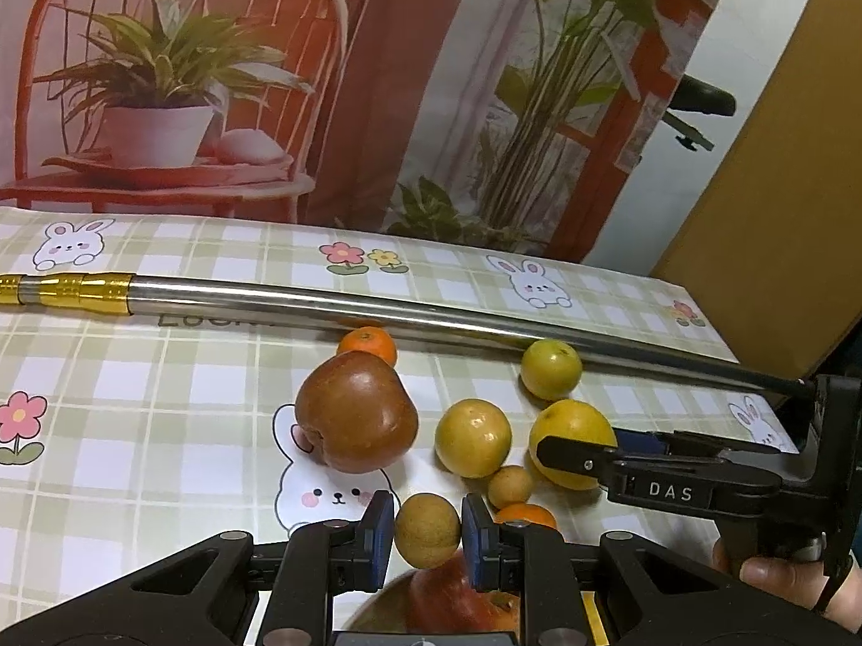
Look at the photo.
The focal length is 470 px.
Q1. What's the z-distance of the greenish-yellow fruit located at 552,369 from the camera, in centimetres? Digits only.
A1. 34

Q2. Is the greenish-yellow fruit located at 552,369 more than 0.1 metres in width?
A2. Nope

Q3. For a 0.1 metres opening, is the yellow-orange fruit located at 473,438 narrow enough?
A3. Yep

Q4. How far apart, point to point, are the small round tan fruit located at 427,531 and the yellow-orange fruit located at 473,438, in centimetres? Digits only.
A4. 13

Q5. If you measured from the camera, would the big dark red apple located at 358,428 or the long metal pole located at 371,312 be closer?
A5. big dark red apple

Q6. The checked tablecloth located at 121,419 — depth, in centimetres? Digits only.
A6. 24

